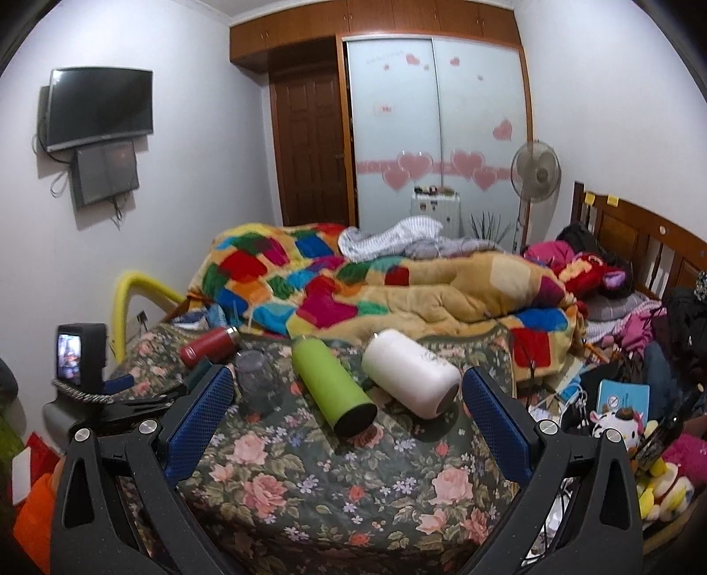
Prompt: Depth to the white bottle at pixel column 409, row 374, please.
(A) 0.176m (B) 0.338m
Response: B

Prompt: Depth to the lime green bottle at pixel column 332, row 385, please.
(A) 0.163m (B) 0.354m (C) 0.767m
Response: B

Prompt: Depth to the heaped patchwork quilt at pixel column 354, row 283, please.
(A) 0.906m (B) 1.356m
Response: A

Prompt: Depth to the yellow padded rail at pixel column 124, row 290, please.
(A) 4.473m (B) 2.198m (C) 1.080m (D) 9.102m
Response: C

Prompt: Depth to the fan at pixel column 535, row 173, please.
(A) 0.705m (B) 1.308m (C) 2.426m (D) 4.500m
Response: B

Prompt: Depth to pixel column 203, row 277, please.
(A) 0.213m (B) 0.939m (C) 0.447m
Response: B

